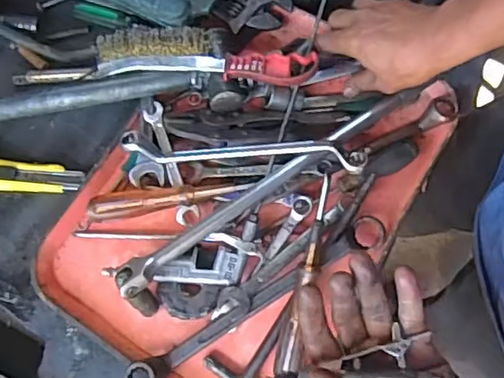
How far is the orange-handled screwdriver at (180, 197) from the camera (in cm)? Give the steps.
Opposite edges: (88, 204), (254, 185)
True size across the view: about 17.2 cm
Apparent size = sqrt((254 - 88)^2 + (204 - 185)^2) = 167 px
Focal length: about 570 px
Distance from the camera = focal length * true size / apparent size = 570 * 17.2 / 167 = 58.7 cm
